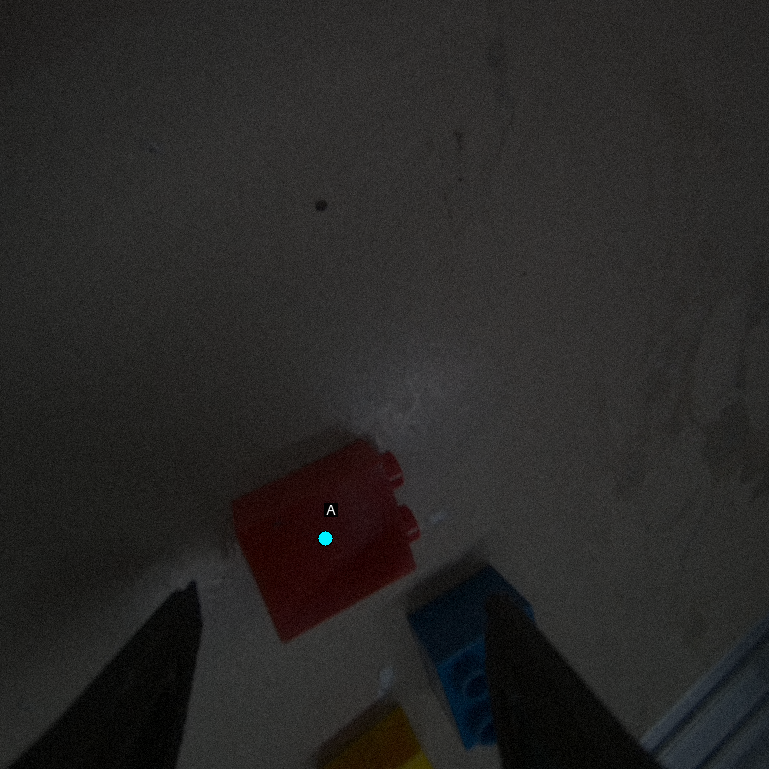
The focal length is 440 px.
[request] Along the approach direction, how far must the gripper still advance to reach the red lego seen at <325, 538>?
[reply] around 0.015 meters
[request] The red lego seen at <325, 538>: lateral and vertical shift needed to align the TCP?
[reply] 0.004 meters left; 0.007 meters up
